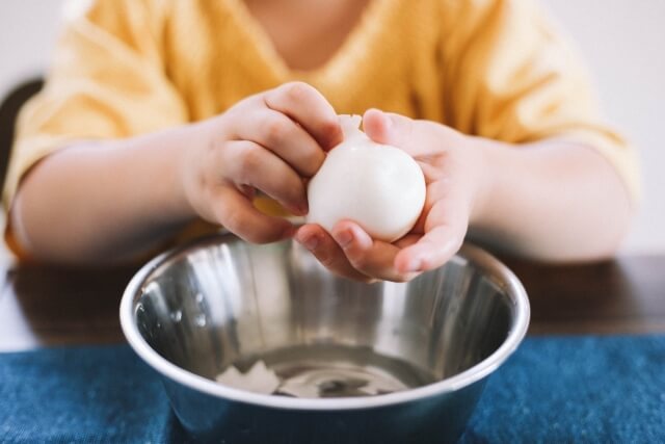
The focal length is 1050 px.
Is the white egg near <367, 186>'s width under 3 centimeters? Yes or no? no
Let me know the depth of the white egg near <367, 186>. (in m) 0.437 meters
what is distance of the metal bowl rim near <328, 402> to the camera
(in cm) 39.6 centimeters
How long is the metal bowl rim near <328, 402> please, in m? 0.157 meters
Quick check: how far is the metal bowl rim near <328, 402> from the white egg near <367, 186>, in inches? 3.7 inches
